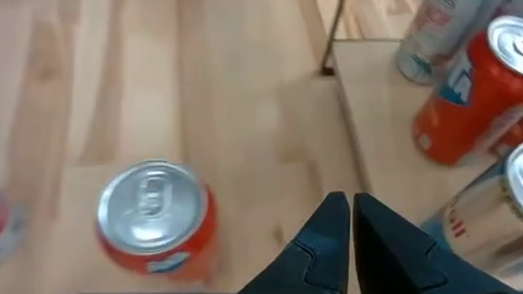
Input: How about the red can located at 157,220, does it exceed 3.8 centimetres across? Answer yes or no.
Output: yes
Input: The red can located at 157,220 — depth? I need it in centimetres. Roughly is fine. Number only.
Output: 21
